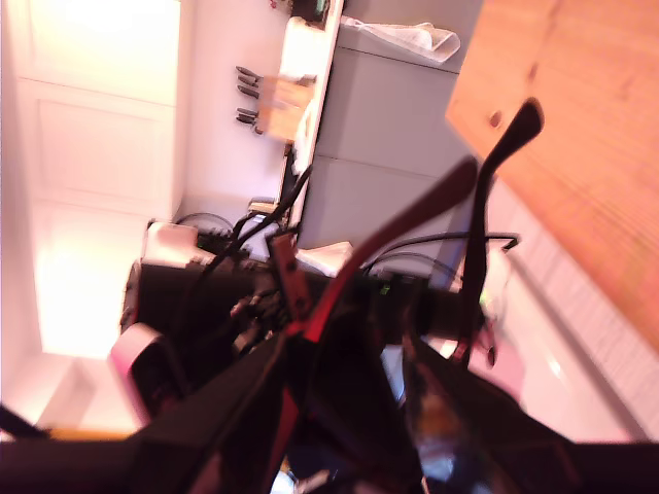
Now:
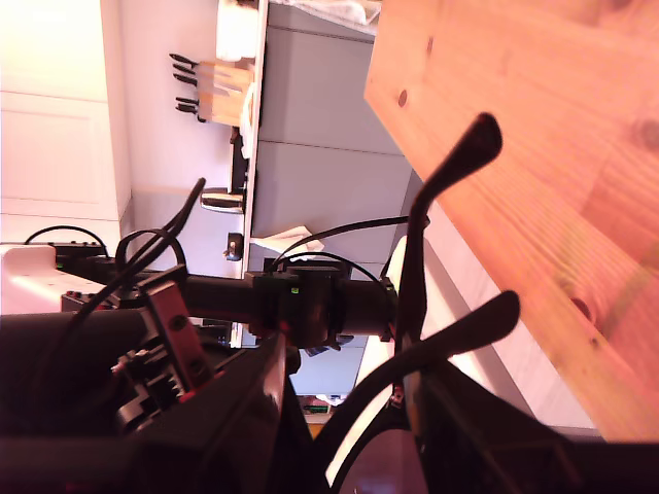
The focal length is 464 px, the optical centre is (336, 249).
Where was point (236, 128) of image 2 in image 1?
[290, 142]
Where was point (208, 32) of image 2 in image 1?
[275, 49]
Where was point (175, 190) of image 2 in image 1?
[224, 197]
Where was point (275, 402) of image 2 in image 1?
on the gripper
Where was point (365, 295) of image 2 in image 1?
[450, 303]
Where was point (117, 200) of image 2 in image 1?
[171, 201]
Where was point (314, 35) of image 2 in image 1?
[378, 58]
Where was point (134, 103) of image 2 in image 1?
[197, 111]
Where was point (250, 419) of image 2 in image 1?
on the gripper
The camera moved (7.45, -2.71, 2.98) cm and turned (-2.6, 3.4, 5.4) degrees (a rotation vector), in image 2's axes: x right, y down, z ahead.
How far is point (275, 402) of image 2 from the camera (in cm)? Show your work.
Same point in image 1: it moves with the camera, so can't triangulate
Depth by eye ≈ 11.4 cm
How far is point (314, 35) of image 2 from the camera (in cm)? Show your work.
Same point in image 1: (378, 58)
Lens distortion: small
Without the rotation = (378, 58) rotated by (2.6, -3.4, -5.4) degrees = (332, 32)
Disparity in x = 332 - 314 = 18 px
Pixels from centre = 332 - 336 = -4 px
Depth = (focal length · move right - pixels from centre · move ahead) / disparity = (464 · 7.45 - (-4) · 2.98) / 18 = (3456.8 - (-11.92)) / 18 = 3468.72 / 18 = 192.7 cm
